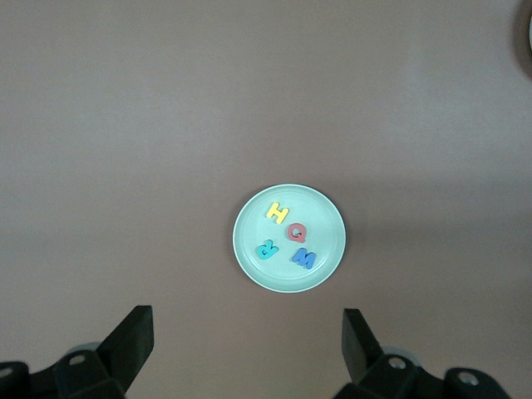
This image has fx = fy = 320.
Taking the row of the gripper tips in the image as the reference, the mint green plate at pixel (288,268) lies above it.
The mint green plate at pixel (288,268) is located 44.2 centimetres from the end effector's fingertips.
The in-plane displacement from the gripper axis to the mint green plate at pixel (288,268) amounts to 4.7 centimetres to the right and 9.7 centimetres down.
